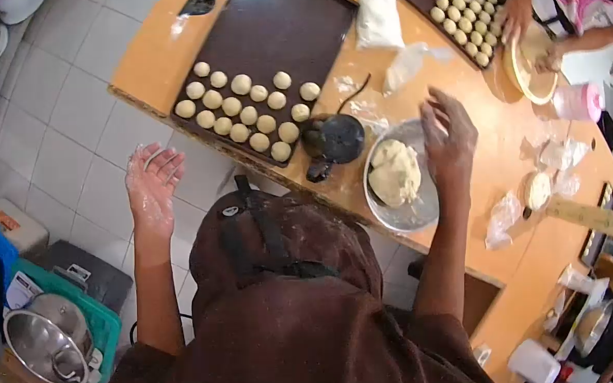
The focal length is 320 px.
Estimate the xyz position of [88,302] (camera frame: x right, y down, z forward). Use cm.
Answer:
(-78.2, 42.9, 90.6)

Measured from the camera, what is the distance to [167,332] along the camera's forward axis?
0.377 metres

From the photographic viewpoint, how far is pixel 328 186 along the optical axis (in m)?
0.635

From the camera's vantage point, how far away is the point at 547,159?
0.754 m

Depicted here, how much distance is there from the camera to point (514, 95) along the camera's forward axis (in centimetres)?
71.8

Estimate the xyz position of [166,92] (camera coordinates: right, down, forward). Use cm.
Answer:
(-25.7, -17.7, 52.4)

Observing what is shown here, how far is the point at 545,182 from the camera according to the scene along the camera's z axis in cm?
76.8

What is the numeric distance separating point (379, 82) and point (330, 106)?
0.126 m

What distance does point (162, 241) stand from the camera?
397mm

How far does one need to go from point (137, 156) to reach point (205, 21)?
0.294 metres

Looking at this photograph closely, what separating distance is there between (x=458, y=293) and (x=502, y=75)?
2.040 feet

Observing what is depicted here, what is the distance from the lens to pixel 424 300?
0.402 m

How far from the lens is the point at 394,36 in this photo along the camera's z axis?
1.899 ft

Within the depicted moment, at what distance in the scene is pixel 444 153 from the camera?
0.389 metres

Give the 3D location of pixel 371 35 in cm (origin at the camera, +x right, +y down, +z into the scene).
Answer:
(13.5, -31.0, 57.6)
